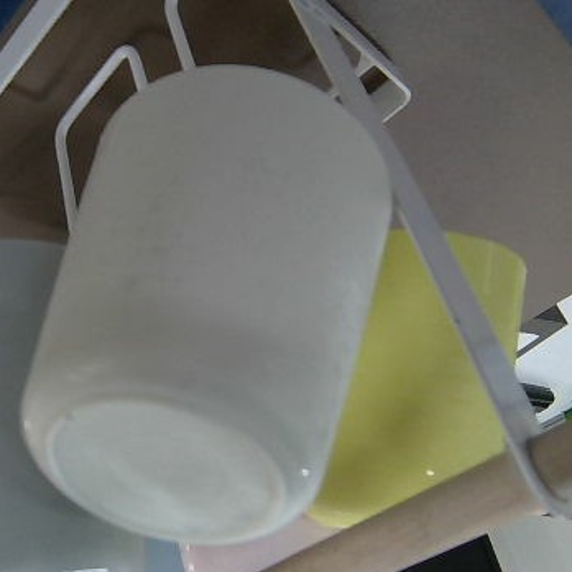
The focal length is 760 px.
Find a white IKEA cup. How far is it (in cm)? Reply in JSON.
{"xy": [201, 339], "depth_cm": 12.9}
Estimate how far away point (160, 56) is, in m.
0.254
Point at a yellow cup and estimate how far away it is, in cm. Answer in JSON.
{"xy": [419, 423], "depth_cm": 21.0}
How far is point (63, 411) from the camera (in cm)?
13.5
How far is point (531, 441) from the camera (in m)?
0.156
